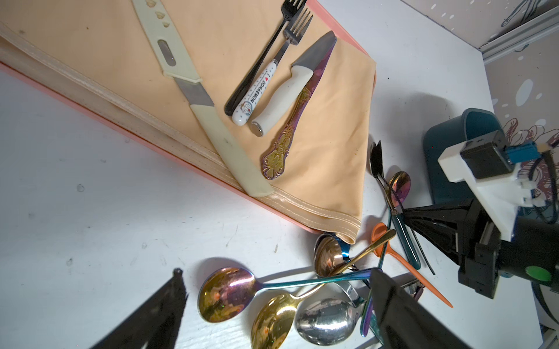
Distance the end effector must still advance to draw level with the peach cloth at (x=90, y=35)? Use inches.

Something like 5in.

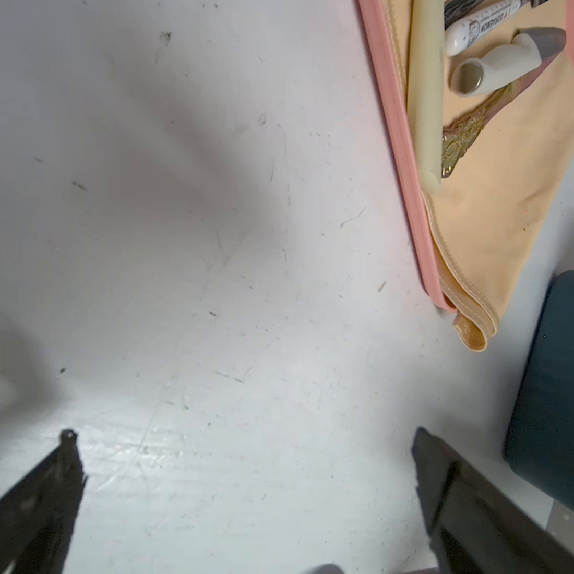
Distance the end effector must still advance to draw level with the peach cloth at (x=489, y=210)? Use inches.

Something like 7in.

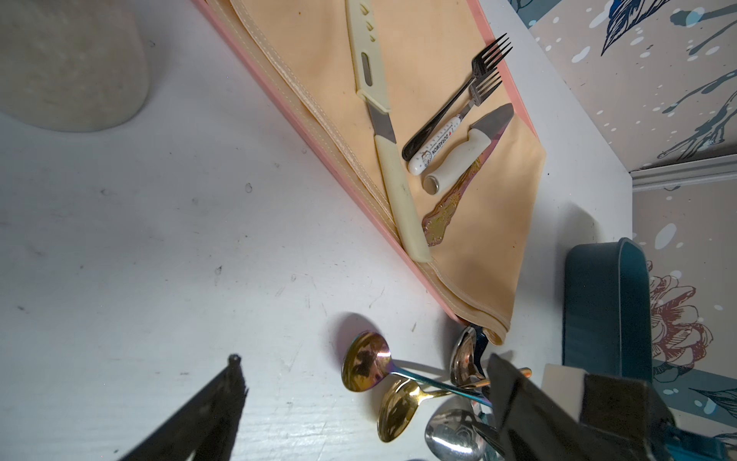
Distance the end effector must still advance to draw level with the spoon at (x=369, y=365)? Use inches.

Something like 2in.

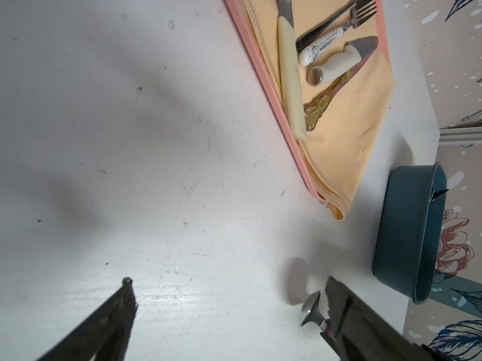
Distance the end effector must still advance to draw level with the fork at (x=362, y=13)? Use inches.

Something like 11in.

